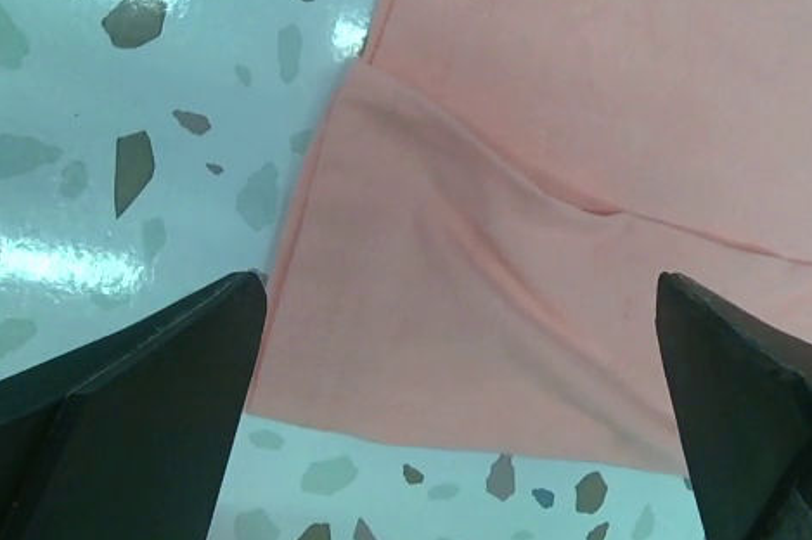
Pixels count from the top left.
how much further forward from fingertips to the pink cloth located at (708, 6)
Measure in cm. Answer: 13.2 centimetres
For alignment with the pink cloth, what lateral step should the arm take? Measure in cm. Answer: right 8.9 centimetres
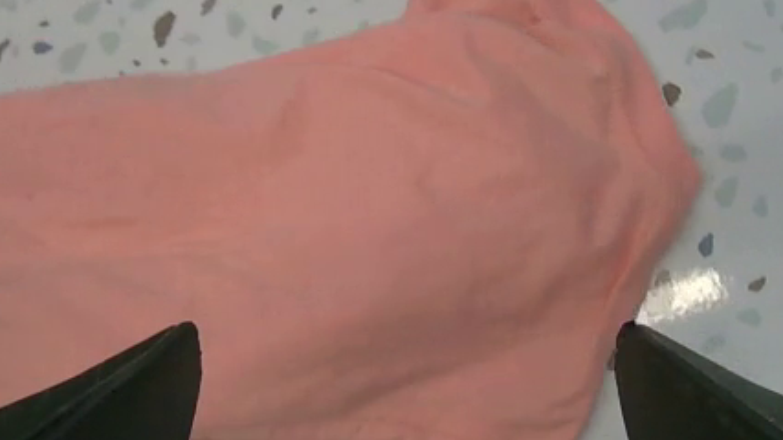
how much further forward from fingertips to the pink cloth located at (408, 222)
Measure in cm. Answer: 15.0 centimetres
